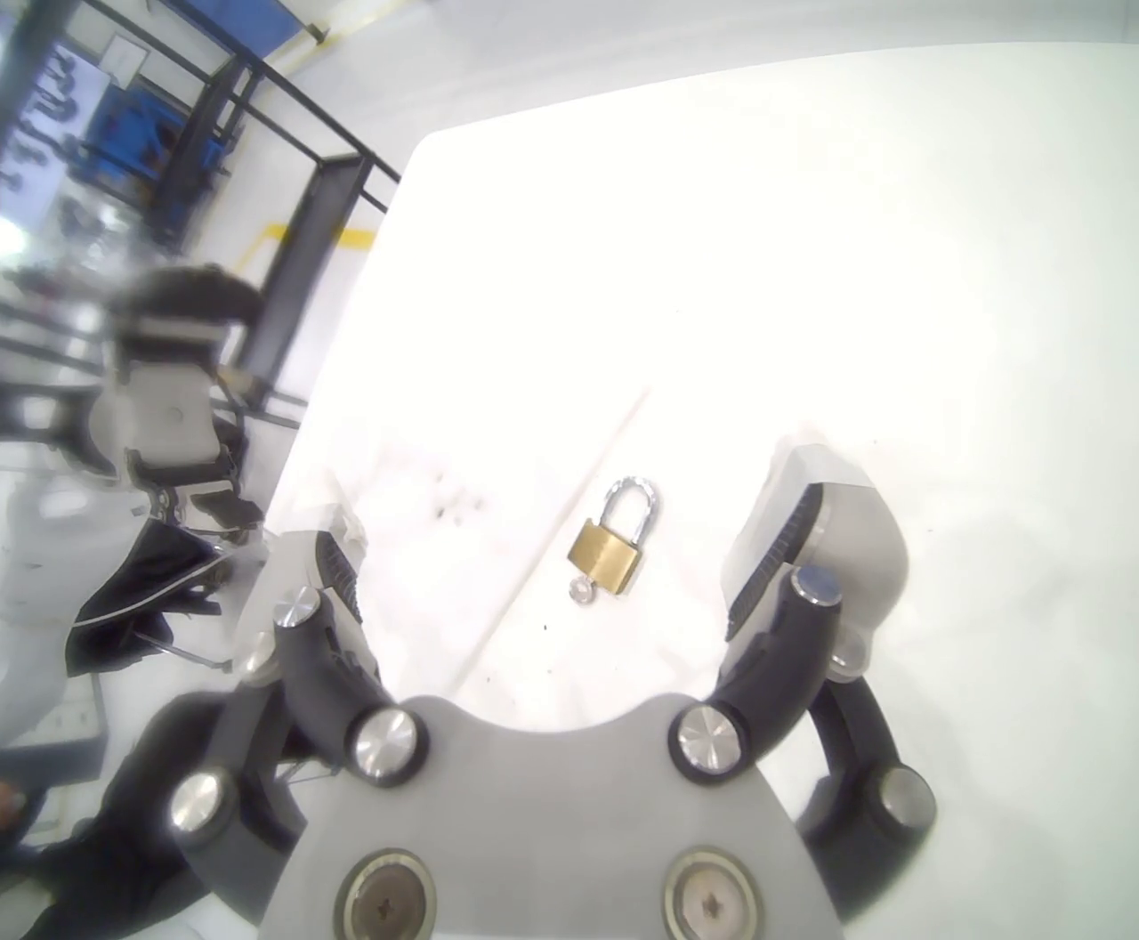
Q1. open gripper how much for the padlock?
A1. 0.045 meters.

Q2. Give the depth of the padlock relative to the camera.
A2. 0.290 meters.

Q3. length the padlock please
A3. 0.098 meters.

